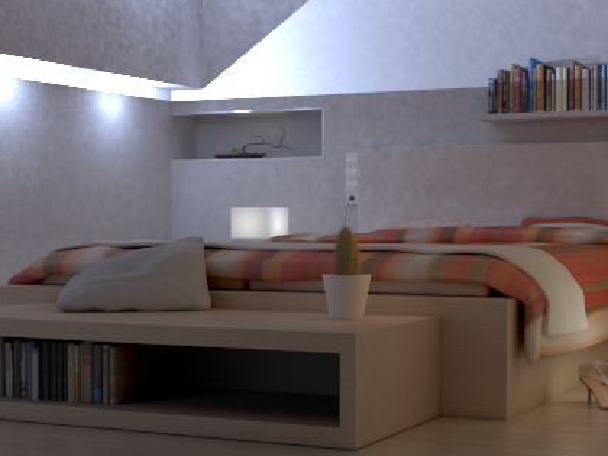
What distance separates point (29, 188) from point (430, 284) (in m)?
3.17

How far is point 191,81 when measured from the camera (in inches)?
300

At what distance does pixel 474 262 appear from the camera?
13.0ft

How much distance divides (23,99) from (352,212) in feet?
6.39

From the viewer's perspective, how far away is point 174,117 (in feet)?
25.8

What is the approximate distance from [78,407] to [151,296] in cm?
51

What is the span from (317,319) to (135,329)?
0.54 metres

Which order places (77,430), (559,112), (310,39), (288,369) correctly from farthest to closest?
(310,39) > (559,112) > (288,369) > (77,430)

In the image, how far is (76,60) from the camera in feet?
21.7

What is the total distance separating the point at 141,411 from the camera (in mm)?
3612

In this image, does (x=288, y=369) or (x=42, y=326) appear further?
(x=288, y=369)

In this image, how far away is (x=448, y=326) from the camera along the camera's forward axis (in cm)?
388

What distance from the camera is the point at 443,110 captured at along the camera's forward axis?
7.08 meters

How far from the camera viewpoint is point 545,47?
6.83 m

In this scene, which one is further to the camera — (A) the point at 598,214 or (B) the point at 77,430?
(A) the point at 598,214

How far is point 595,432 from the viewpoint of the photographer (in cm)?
360

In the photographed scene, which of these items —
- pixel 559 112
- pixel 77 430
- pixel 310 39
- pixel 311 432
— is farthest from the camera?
pixel 310 39

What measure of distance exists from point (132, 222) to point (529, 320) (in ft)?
13.1

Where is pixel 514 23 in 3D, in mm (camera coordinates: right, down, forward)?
(1126, -1089, 6902)

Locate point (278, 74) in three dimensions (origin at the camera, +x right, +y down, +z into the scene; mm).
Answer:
(-148, -893, 7528)

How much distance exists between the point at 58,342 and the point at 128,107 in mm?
3732

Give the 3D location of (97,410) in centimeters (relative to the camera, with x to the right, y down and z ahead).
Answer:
(-59, 52, 367)

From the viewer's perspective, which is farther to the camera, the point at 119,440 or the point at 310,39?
the point at 310,39
